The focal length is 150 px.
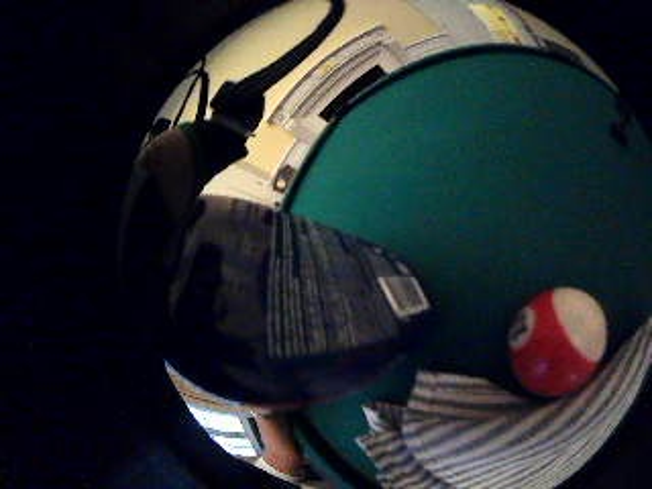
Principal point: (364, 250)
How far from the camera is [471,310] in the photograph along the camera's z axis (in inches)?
3.76

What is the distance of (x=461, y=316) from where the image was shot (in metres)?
0.10

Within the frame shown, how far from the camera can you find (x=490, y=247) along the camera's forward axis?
99 mm

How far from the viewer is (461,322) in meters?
0.10

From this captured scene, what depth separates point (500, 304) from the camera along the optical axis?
0.272 ft

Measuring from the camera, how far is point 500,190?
10.1cm

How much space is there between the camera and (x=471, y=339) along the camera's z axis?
8.8 cm
